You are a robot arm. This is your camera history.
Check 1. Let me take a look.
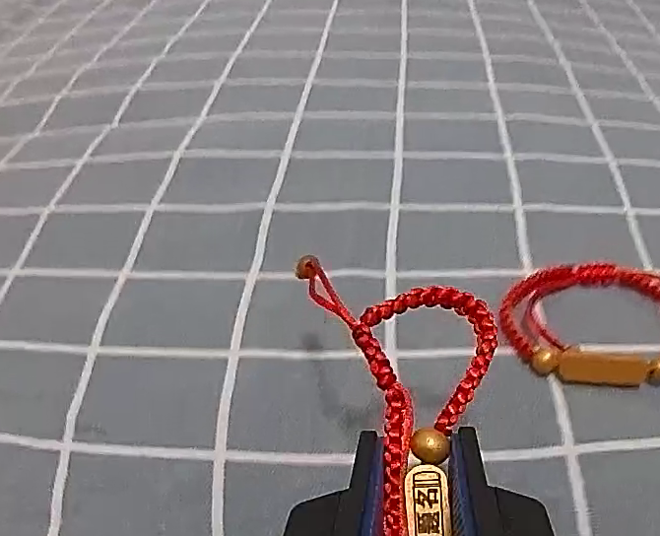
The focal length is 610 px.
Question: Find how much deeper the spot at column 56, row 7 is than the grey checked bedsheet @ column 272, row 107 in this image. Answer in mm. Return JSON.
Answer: {"value_mm": 155}

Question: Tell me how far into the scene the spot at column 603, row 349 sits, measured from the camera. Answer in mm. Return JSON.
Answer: {"value_mm": 183}

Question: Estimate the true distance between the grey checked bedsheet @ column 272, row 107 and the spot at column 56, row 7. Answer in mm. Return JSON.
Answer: {"value_mm": 301}

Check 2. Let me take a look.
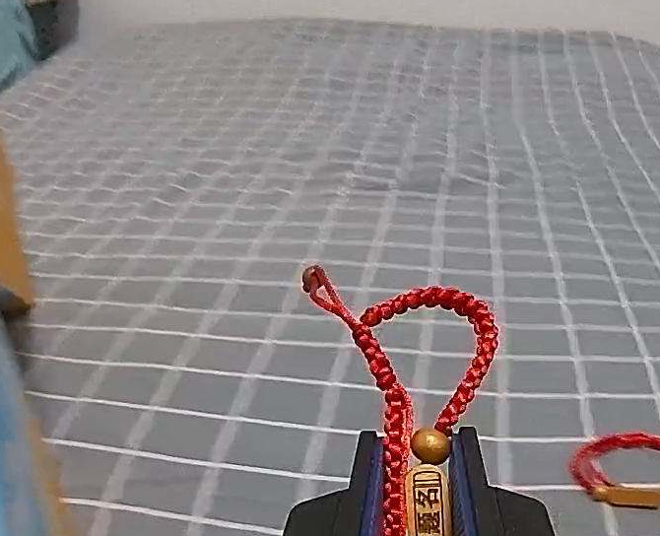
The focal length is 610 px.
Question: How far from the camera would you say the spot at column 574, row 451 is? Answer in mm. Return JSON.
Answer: {"value_mm": 295}

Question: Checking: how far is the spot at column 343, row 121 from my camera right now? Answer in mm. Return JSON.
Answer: {"value_mm": 798}

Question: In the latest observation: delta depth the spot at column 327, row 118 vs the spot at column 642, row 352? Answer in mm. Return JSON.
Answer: {"value_mm": 445}

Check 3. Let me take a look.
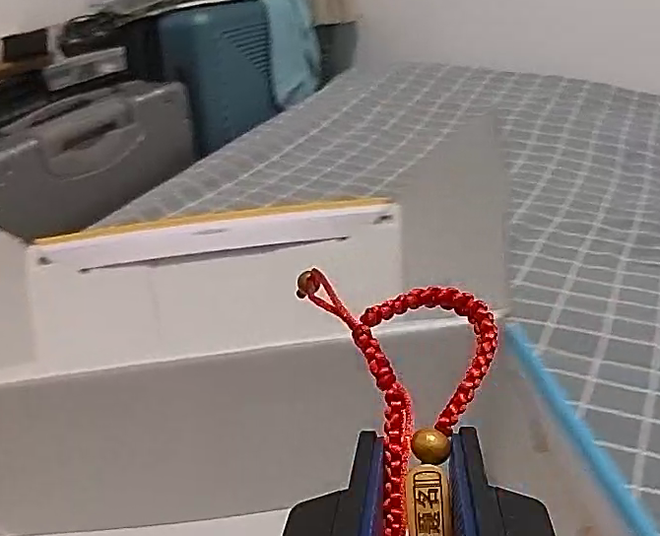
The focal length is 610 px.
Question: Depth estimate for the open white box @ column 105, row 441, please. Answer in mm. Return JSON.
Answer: {"value_mm": 302}

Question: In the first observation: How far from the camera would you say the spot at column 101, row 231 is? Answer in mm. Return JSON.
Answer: {"value_mm": 237}

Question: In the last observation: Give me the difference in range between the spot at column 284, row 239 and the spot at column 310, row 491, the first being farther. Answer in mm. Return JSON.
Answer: {"value_mm": 186}

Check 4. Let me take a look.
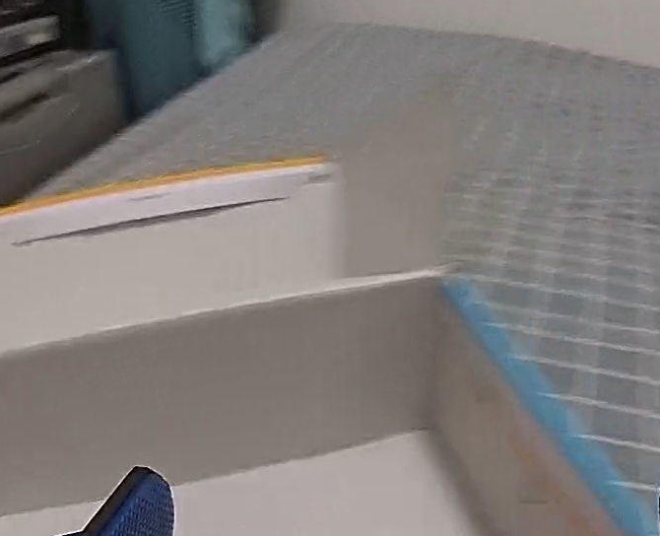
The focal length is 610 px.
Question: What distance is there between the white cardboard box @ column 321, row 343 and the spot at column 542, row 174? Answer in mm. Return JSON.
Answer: {"value_mm": 549}

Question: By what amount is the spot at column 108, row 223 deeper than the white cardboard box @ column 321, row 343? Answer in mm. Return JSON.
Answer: {"value_mm": 180}

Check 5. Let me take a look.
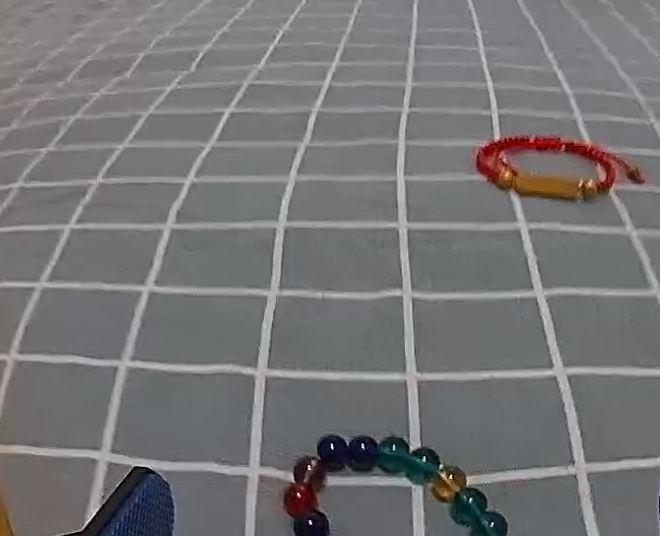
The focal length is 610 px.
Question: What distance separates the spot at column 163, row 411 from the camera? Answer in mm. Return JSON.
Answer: {"value_mm": 189}

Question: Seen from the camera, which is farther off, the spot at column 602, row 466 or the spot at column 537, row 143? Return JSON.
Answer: {"value": "spot at column 537, row 143"}

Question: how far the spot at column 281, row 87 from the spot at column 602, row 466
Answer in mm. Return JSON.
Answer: {"value_mm": 286}

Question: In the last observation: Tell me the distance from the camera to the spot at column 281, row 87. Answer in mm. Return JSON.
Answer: {"value_mm": 362}

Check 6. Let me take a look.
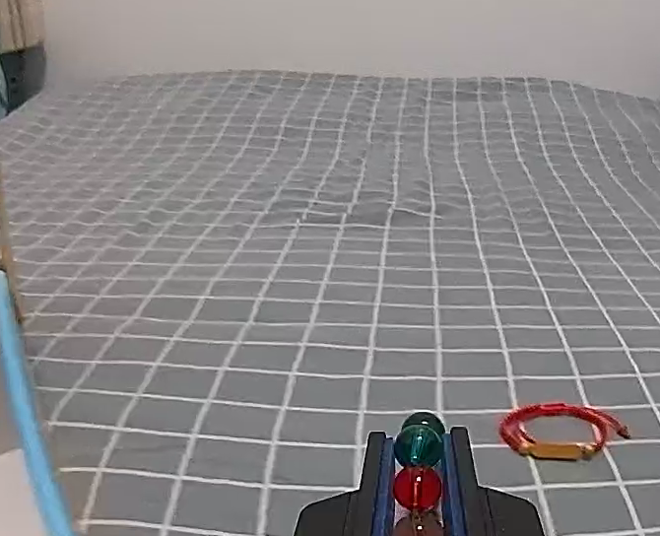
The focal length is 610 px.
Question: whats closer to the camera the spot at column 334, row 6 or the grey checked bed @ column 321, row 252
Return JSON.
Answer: {"value": "grey checked bed @ column 321, row 252"}

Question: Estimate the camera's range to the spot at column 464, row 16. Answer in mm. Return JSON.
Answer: {"value_mm": 1151}

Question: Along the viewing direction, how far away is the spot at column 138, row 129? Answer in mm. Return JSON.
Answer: {"value_mm": 1012}

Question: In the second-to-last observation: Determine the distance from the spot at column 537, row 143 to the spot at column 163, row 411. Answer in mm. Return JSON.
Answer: {"value_mm": 217}

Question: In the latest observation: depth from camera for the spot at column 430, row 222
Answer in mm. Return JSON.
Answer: {"value_mm": 686}

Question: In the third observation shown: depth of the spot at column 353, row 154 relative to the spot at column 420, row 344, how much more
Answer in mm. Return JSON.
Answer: {"value_mm": 646}

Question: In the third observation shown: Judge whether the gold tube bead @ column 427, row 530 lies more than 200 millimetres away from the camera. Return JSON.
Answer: {"value": false}

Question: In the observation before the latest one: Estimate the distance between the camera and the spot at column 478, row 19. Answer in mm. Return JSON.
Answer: {"value_mm": 466}

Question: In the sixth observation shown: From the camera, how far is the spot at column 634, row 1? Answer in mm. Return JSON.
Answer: {"value_mm": 1080}

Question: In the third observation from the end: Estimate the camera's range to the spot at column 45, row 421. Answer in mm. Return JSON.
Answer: {"value_mm": 295}

